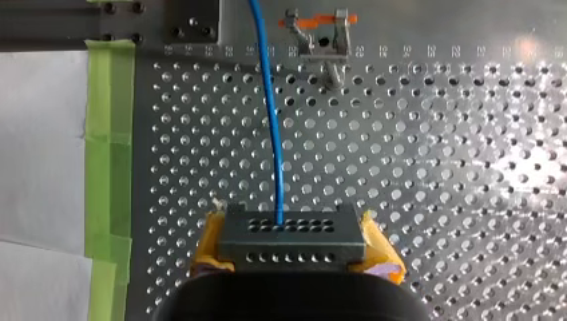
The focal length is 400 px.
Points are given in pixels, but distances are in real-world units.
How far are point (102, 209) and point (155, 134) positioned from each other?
9.4 centimetres

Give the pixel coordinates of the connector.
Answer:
(292, 232)

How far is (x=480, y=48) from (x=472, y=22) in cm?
2.3

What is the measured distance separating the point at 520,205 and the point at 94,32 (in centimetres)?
42.6

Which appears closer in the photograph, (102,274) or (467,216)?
(467,216)

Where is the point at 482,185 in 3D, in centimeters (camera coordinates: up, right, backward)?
(-1.1, 16.7, -34.3)

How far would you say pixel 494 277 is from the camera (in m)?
0.345

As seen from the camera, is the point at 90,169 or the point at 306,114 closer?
the point at 306,114

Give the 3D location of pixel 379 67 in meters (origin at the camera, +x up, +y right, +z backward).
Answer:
(0.091, 0.082, -0.353)

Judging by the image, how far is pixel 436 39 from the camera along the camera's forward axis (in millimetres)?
345

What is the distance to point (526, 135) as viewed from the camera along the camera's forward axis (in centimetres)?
33.6

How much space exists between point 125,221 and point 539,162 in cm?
38.0

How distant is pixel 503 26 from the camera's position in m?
0.335

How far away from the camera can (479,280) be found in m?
0.349

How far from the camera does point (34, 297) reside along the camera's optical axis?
0.429 meters

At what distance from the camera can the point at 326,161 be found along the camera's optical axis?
36.4 centimetres

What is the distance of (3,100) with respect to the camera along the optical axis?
0.422 meters
